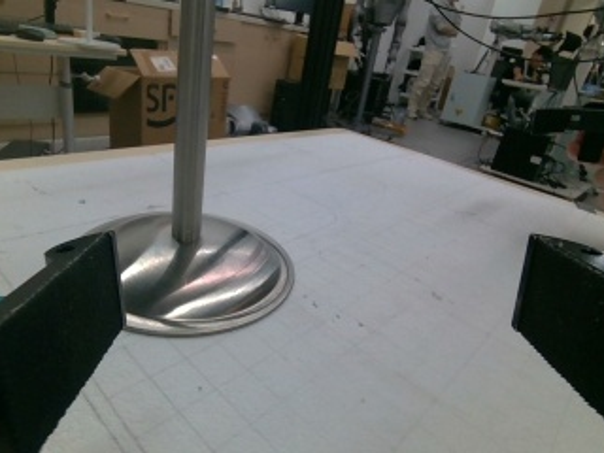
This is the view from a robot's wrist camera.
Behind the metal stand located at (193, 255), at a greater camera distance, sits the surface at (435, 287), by 1.7 in.
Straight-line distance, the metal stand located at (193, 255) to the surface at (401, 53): 198.4 in.
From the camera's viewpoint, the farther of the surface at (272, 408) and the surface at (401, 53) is the surface at (401, 53).
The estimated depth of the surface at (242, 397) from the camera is 7.2 in.
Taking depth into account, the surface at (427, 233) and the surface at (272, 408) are 10.3 in apart.
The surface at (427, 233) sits 15.5 in from the camera.
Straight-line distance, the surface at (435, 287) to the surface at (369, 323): 3.1 in.
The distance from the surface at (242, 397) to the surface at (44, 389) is 5.2 in.
